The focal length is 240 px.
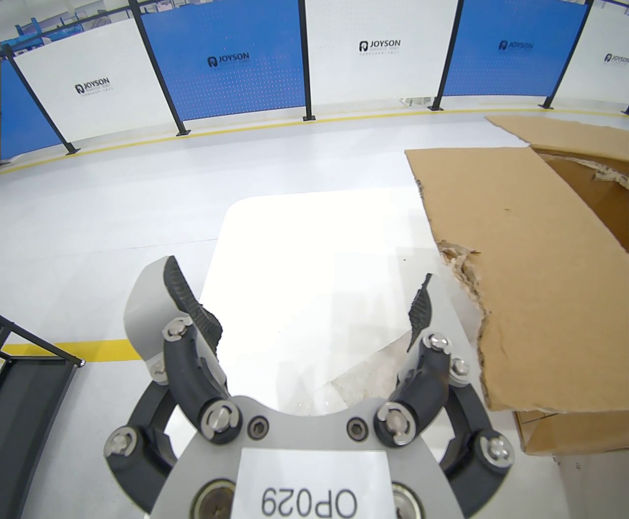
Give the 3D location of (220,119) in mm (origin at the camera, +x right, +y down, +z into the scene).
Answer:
(-944, -1621, 2551)

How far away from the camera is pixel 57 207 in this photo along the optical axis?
1829mm

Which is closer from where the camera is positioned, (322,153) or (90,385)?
(90,385)

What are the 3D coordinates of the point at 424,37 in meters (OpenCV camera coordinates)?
(1.133, -2.163, 2.068)

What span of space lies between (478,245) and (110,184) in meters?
2.686

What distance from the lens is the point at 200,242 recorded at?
1.441m

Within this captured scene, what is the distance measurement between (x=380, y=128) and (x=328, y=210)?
2.415 metres

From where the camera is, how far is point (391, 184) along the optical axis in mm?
1715

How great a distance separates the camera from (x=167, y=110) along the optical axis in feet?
7.955

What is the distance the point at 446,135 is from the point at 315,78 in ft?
4.617

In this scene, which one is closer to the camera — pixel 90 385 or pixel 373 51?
pixel 90 385

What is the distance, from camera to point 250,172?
191.9 centimetres

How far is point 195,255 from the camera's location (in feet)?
4.519

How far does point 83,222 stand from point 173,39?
182.6 cm

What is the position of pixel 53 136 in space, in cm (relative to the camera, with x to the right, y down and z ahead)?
(-292.3, -149.2, 246.5)

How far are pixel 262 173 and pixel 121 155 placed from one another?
168.9 centimetres

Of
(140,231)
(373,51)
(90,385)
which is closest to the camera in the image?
(90,385)

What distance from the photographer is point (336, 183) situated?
68.90 inches

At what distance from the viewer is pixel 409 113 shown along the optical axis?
2.548 m

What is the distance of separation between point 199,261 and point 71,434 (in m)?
0.914

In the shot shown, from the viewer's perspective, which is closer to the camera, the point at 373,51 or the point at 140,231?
the point at 140,231

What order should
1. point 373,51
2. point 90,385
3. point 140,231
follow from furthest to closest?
point 373,51 > point 140,231 > point 90,385

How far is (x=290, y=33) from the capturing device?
2.017 meters
